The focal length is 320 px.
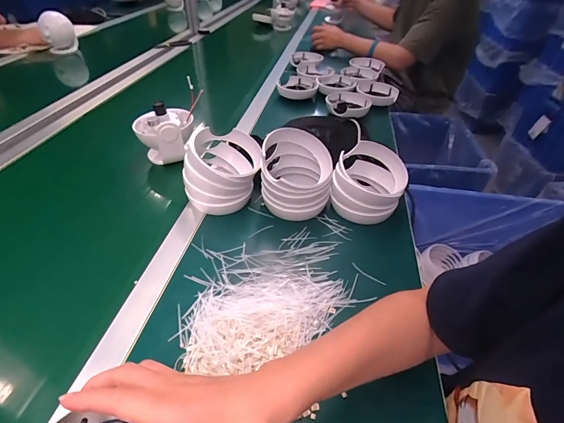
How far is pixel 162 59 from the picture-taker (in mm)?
1343

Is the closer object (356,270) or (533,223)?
(356,270)

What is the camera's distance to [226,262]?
0.473m

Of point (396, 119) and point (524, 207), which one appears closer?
point (524, 207)

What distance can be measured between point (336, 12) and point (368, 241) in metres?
1.935

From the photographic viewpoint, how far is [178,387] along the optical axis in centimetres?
21.5

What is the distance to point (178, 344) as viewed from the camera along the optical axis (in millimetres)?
378

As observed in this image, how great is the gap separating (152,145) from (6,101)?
4.670ft

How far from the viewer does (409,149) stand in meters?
1.443

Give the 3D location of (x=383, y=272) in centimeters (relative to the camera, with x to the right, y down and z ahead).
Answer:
(14.5, 8.7, 46.3)

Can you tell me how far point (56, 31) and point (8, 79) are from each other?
0.456 metres

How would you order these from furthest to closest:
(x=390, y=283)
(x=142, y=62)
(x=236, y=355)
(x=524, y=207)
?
(x=142, y=62) > (x=524, y=207) > (x=390, y=283) > (x=236, y=355)

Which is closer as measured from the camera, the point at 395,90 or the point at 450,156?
the point at 395,90

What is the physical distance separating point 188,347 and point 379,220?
352 millimetres

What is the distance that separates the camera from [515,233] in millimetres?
971

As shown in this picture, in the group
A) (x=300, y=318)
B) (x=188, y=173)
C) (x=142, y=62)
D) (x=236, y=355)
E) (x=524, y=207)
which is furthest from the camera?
(x=142, y=62)

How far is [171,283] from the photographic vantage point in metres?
0.441

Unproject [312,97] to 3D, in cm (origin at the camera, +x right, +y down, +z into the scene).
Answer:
(9.1, -33.4, 95.1)

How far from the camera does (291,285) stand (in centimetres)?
44.4

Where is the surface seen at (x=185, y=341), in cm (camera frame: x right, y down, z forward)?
(-11.4, 15.2, 37.9)

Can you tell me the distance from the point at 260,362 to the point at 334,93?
76.4cm

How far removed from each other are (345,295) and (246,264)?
14.6 centimetres

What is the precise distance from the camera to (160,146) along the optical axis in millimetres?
636
